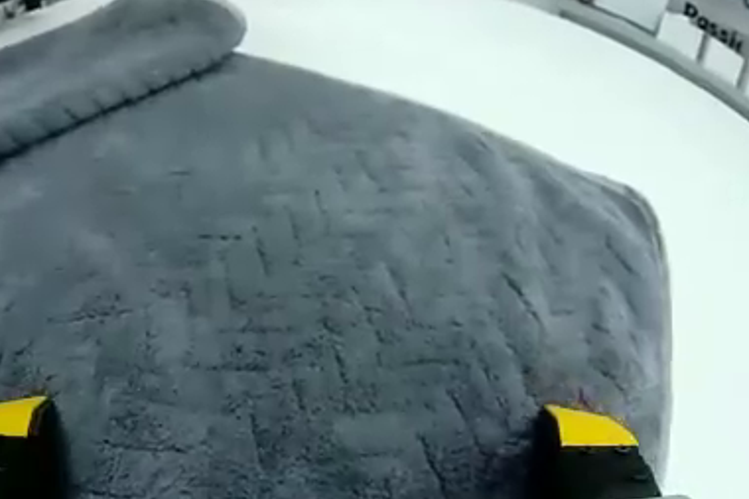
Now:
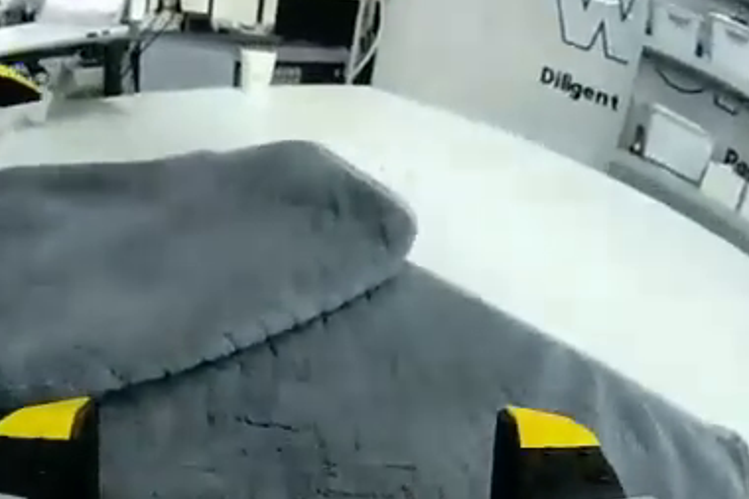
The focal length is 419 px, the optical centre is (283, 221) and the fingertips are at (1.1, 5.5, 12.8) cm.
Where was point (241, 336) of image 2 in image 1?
[78, 110]
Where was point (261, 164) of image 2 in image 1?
[120, 9]
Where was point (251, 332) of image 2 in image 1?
[87, 107]
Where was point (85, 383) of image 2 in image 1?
out of view
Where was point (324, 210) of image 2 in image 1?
[165, 25]
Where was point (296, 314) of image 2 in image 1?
[126, 92]
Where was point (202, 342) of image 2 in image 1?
[49, 119]
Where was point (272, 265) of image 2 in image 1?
[118, 69]
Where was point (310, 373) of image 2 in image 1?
[130, 128]
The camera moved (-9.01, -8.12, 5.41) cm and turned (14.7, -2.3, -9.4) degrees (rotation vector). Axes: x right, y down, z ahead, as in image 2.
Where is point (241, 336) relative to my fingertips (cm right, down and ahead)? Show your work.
Same point in image 1: (78, 110)
Lens distortion: too large to triangulate
Depth: about 19.3 cm
Right of the camera: about -2.0 cm
Down from the camera: about 5.5 cm
Offset = (right, down, depth) - fingertips = (-2.0, 5.5, 19.3) - (1.1, 5.5, 12.8) = (-3.1, 0.0, 6.5) cm
Between the fingers? no
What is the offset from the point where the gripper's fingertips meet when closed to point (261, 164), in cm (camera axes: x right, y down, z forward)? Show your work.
Same point in image 1: (120, 9)
Lens distortion: too large to triangulate
Depth: about 31.8 cm
Right of the camera = (x - centre x) * depth / focal length = (261 - 283) * 31.8 / 419 = -1.7 cm
Down from the camera = (y - centre y) * depth / focal length = (164 - 221) * 31.8 / 419 = -4.3 cm
Offset = (right, down, depth) - fingertips = (-1.7, -4.3, 31.8) - (1.1, 5.5, 12.8) = (-2.8, -9.8, 19.0) cm
Between the fingers? no
